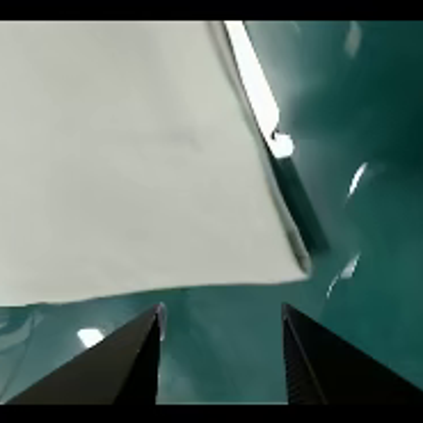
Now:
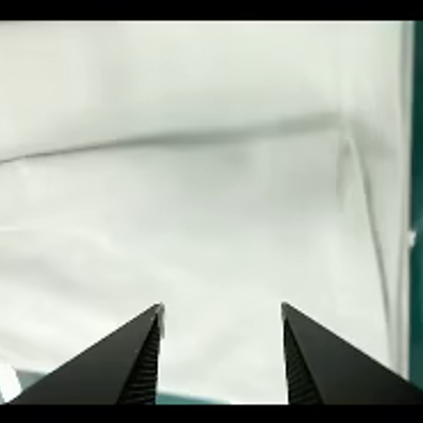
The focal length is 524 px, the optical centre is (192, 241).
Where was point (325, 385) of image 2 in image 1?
on the gripper
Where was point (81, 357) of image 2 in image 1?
on the gripper
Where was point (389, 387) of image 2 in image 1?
on the gripper
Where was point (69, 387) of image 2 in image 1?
on the gripper
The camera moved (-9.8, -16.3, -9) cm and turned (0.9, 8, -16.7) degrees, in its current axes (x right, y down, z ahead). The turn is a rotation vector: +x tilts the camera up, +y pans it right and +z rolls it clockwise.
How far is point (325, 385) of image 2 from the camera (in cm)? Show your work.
Same point in image 1: it moves with the camera, so can't triangulate
Depth ≈ 12.8 cm
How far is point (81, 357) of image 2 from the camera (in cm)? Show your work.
Same point in image 1: it moves with the camera, so can't triangulate
Depth ≈ 12.4 cm
